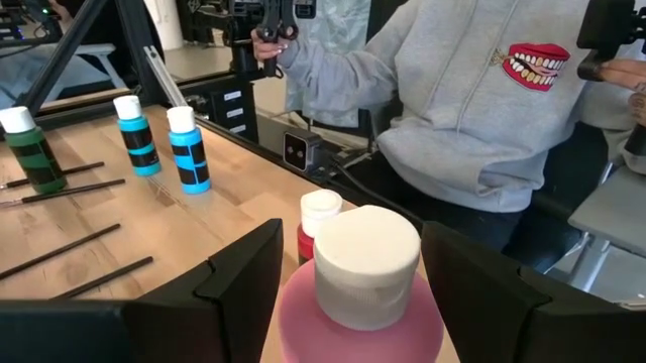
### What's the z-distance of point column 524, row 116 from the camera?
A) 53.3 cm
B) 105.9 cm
A

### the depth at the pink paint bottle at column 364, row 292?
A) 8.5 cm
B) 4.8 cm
A

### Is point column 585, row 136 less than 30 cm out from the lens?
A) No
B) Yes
A

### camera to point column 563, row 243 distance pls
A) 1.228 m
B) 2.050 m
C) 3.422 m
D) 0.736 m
D

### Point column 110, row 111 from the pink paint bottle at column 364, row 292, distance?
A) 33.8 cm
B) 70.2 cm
B

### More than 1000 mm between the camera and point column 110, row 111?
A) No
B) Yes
A

